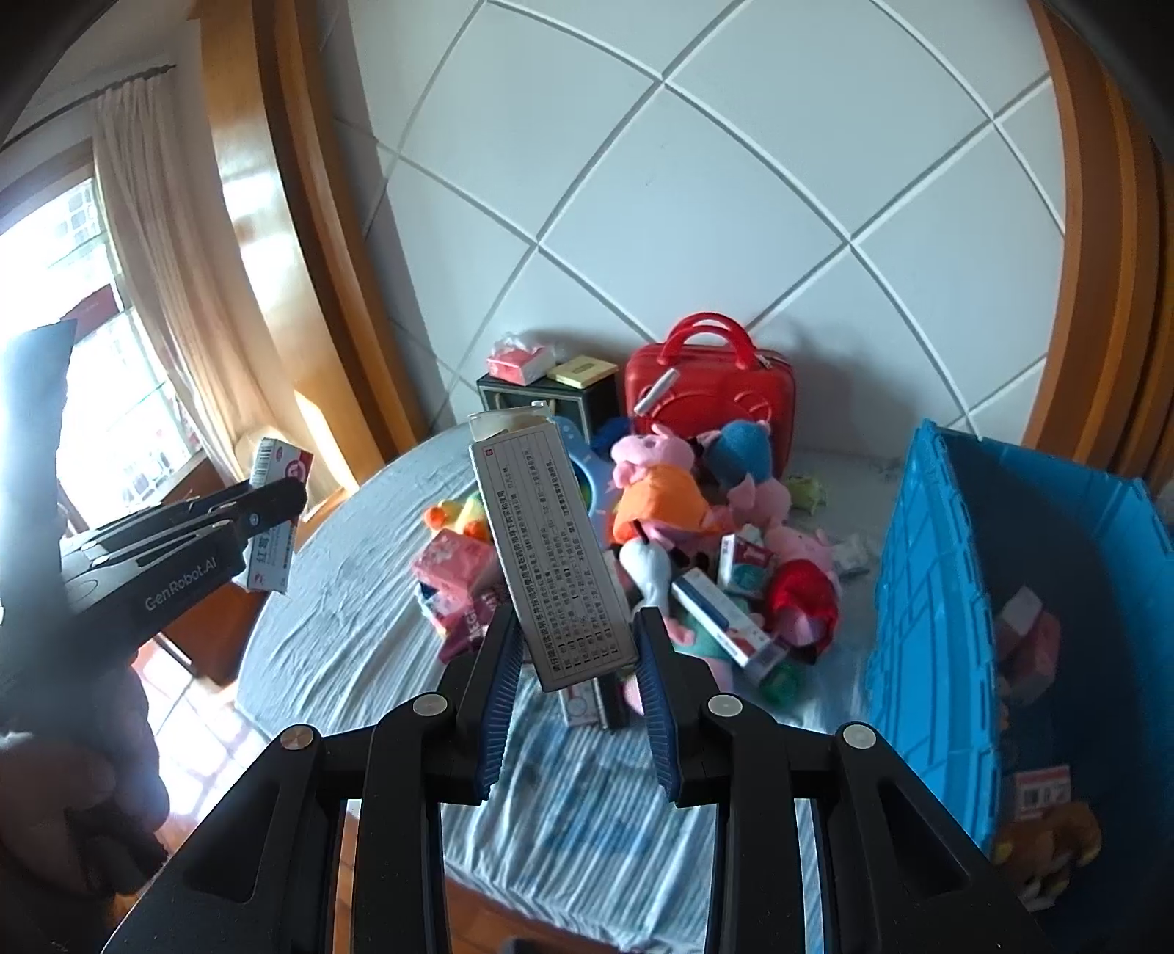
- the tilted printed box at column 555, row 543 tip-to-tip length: 8.1 cm.
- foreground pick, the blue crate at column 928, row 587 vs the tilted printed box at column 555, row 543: The tilted printed box.
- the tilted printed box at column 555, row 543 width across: 2.7 cm.
